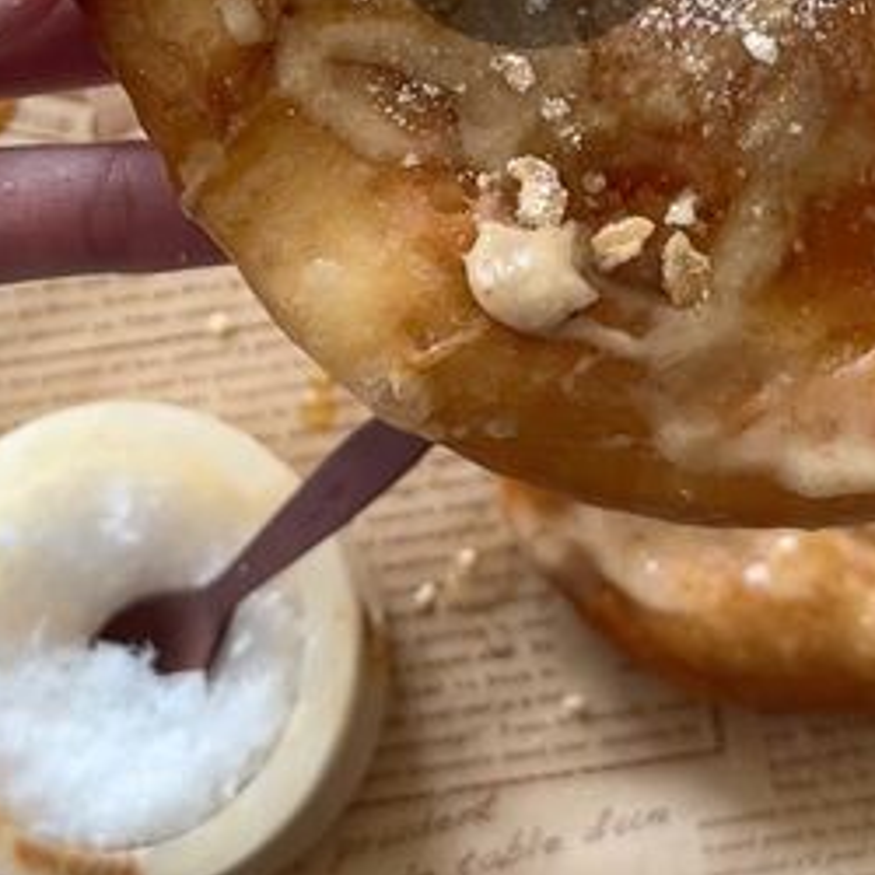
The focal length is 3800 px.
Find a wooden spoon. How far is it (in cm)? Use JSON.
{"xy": [267, 551], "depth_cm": 56.1}
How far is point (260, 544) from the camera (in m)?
0.562
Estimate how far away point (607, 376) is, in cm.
44.0
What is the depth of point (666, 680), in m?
0.586
